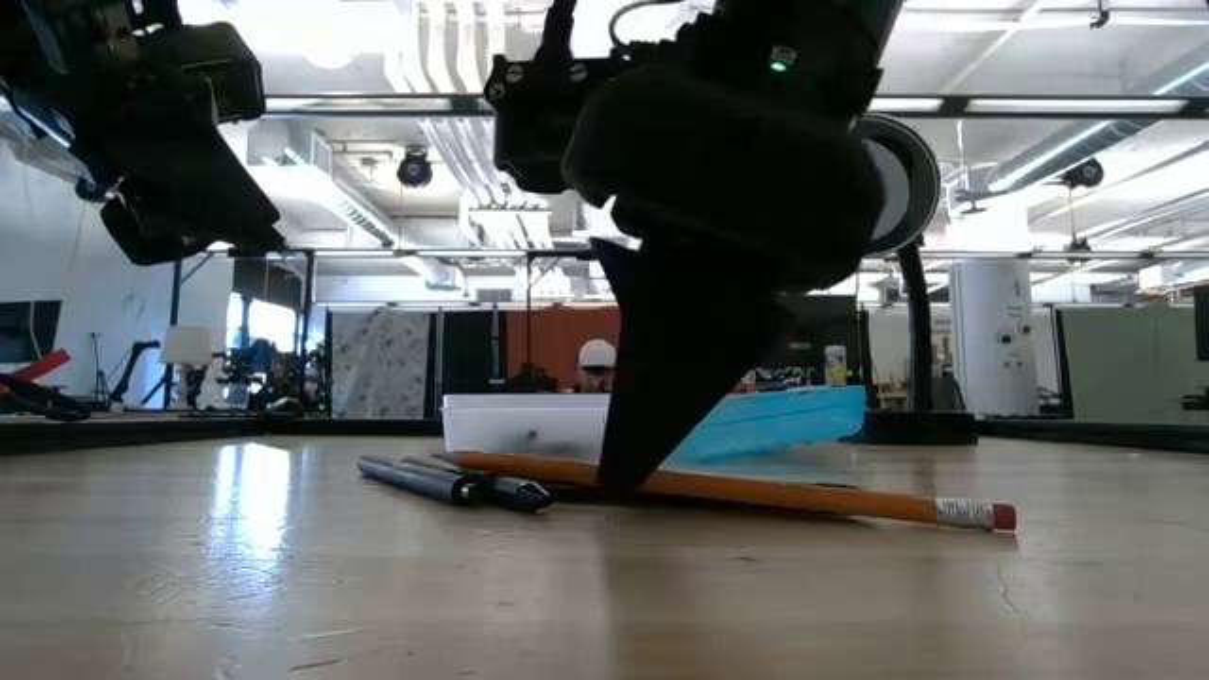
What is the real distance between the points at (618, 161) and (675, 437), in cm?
9.2
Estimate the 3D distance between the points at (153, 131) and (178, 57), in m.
0.059
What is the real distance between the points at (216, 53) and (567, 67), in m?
0.288
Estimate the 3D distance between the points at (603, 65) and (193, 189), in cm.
24.7
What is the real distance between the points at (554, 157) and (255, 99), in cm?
29.0
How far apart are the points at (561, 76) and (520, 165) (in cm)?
4.5
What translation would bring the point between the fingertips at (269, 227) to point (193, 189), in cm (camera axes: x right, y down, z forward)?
-2.7, -1.5, -2.1
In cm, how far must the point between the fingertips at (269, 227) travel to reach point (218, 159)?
4.0
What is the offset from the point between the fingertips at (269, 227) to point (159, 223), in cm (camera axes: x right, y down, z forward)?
-6.4, -0.3, 0.7
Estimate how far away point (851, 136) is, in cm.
11.1
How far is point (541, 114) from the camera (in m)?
0.180
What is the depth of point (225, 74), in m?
0.362
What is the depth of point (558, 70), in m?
0.171
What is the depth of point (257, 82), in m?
0.377
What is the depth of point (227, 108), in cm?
38.0
